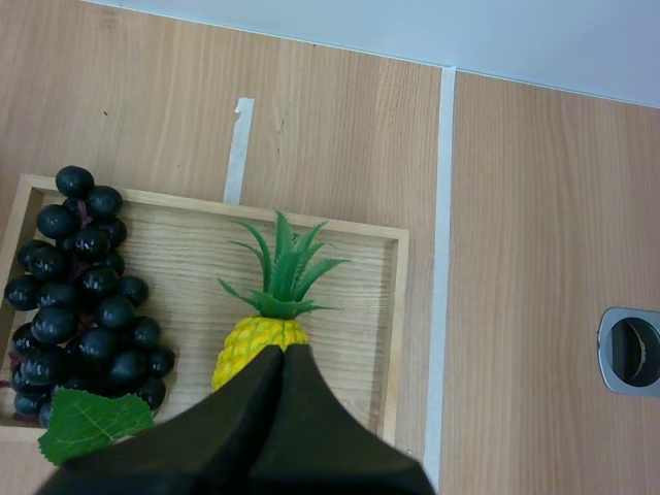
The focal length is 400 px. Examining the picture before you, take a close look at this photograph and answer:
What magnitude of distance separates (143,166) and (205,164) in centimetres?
4.4

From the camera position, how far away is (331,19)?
0.30 m

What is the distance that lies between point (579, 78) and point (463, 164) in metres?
0.13

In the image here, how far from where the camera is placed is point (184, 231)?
0.920 ft

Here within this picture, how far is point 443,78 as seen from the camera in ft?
1.12

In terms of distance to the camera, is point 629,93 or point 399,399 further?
point 629,93

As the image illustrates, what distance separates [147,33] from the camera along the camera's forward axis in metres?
0.31

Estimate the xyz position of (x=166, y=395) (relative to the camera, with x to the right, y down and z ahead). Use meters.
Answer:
(-0.110, 0.095, 0.262)

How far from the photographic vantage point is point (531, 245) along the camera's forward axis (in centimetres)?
32.7

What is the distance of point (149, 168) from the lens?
0.29 metres

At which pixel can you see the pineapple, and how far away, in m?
(245, 349), 0.221 m

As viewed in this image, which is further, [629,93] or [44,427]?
[629,93]

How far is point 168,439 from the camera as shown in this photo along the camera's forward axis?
57mm

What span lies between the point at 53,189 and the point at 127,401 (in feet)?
0.48

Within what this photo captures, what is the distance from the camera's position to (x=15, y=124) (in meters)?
0.28

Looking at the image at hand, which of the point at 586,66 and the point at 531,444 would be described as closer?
the point at 531,444

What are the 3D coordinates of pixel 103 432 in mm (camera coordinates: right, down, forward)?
(-127, 101, 220)

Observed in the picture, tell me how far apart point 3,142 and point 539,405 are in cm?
44.1
